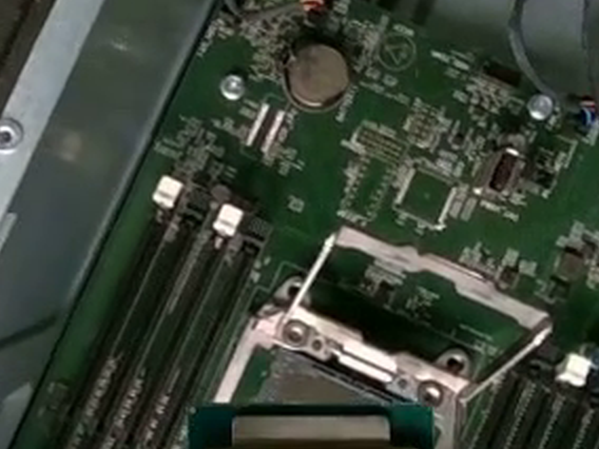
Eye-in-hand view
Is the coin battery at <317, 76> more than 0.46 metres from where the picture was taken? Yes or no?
No
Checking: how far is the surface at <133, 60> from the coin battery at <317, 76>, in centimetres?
7.7
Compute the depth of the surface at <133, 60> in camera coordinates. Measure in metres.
0.208
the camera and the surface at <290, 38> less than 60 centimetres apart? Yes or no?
Yes
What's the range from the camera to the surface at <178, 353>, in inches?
10.6
